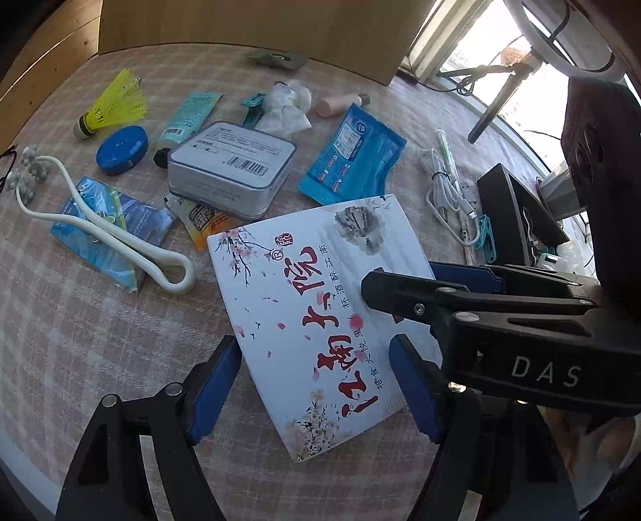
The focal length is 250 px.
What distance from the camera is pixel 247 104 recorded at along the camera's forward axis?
6.29 inches

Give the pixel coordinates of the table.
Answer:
[80, 341]

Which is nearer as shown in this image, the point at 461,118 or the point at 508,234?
the point at 508,234

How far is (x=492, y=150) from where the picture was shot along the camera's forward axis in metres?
0.314

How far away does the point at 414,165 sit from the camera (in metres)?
0.218

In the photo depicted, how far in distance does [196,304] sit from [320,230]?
0.080 m

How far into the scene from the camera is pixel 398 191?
199 mm

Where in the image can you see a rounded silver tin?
(230,168)

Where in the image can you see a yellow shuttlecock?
[112, 104]

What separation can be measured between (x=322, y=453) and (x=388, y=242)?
0.133 metres

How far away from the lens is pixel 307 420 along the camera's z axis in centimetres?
9.6

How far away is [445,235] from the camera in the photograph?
201 mm

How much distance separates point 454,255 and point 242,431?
0.213m

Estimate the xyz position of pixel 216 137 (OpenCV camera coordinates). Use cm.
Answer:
(-6.5, -8.5, 13.2)

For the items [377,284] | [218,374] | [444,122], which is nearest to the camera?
[218,374]

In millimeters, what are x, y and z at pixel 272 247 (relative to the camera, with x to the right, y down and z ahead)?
(-21, -11, 115)

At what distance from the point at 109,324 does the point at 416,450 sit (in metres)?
0.221

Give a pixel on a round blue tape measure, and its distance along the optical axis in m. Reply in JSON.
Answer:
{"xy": [121, 149], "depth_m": 0.125}

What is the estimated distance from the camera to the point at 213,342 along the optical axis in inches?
4.89

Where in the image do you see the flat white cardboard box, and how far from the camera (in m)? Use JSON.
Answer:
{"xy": [313, 321], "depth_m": 0.109}

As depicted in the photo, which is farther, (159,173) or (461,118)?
(461,118)

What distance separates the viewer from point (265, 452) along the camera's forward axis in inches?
4.41
